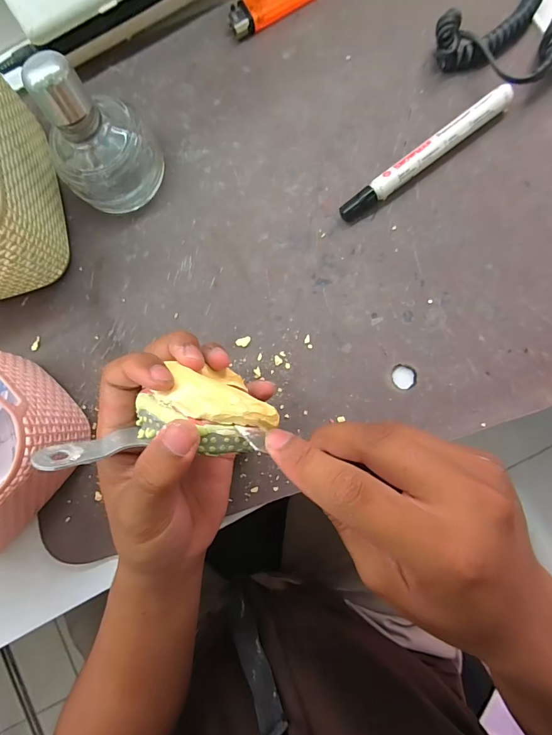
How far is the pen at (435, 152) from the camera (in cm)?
26.9
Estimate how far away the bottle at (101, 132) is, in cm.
25.5
